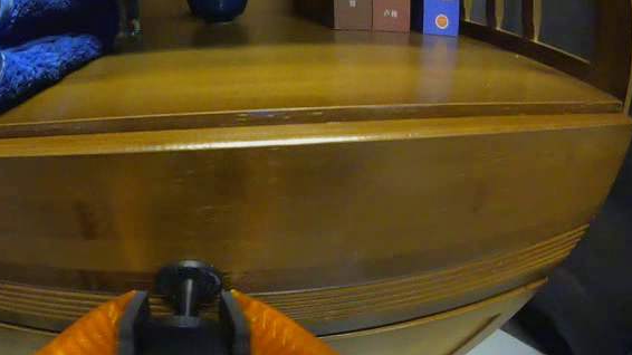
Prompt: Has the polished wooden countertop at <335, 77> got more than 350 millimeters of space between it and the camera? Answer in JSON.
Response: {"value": false}

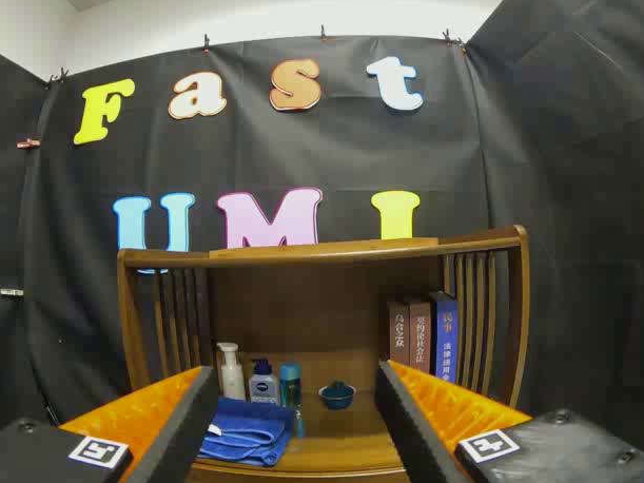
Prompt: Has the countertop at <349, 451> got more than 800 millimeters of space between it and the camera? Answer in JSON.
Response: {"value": false}

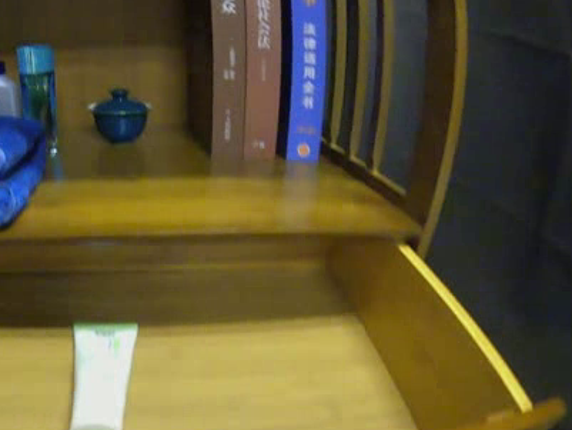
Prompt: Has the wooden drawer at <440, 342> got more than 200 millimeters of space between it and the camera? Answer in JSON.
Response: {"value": true}

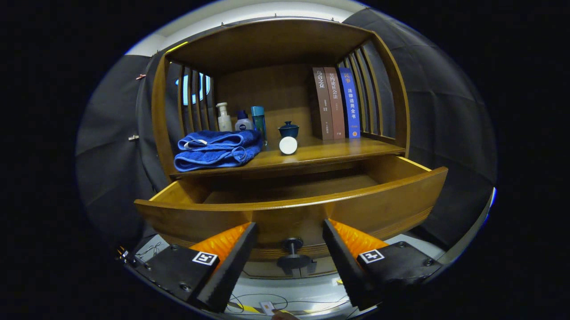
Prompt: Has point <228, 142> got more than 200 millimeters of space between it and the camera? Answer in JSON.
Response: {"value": true}

